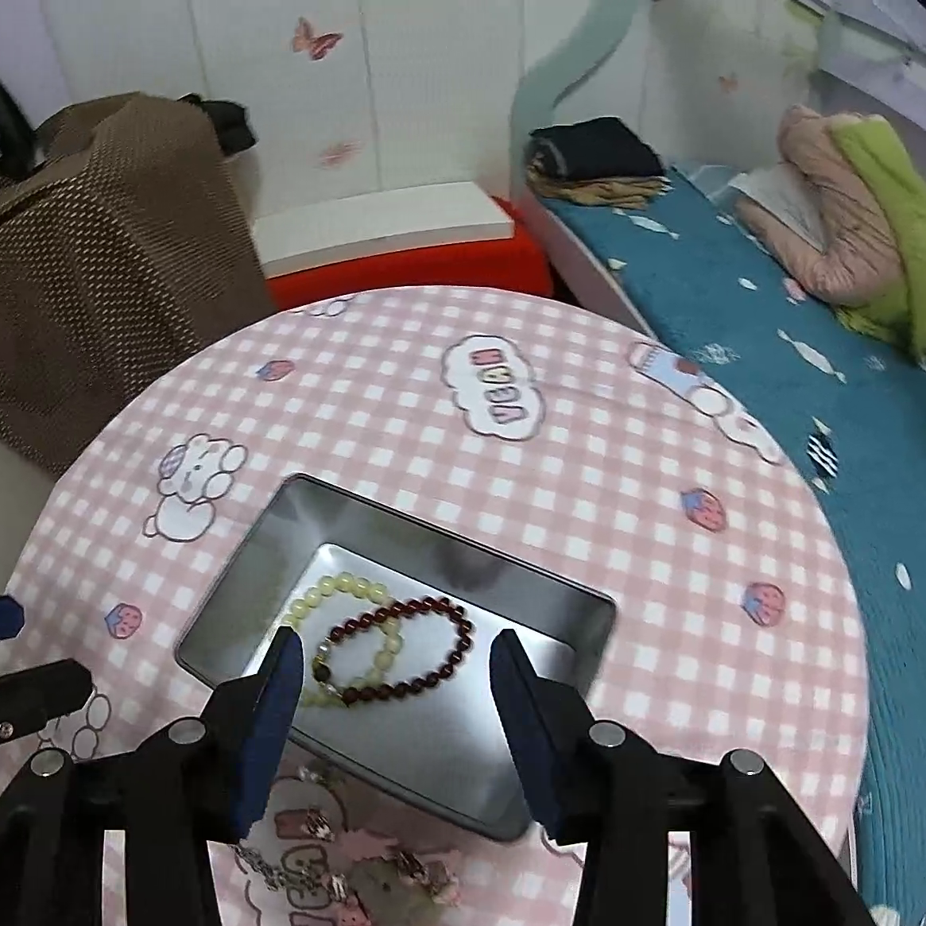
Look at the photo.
Vertical direction of the brown dotted cloth located at (48, 296) from the jewelry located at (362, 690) in the frame: up
If the robot picked up the brown dotted cloth located at (48, 296), it would carry it to the jewelry by moving it to the right in the frame.
Pushing the jewelry to the brown dotted cloth located at (48, 296) moves it, in depth from the camera, farther
